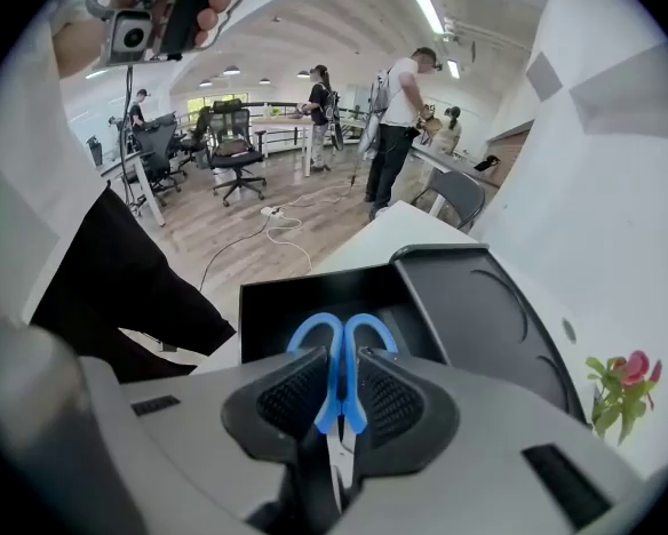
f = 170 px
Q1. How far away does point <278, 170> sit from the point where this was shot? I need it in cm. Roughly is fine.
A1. Estimated at 249 cm.

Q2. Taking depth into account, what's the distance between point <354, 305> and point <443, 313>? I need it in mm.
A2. Around 94 mm.

